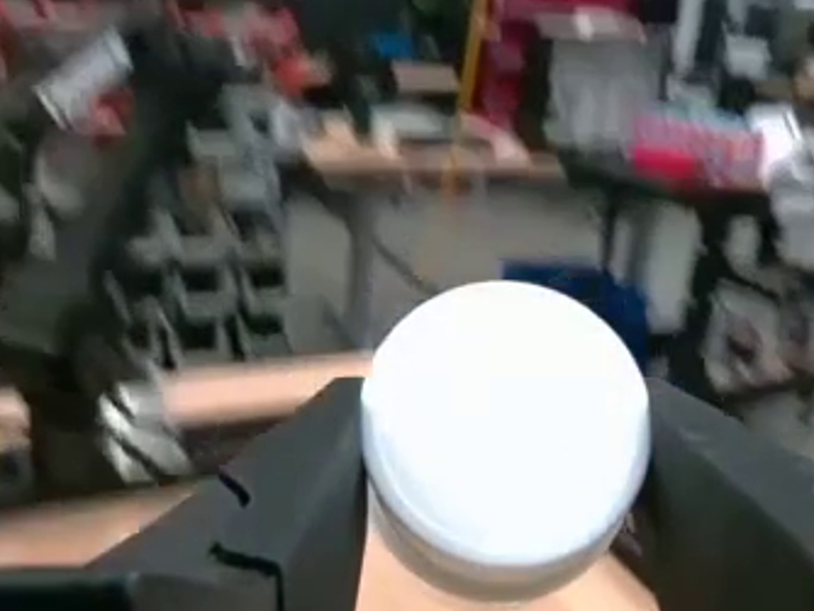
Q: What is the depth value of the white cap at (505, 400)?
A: 91 mm
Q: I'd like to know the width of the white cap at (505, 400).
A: 33 mm
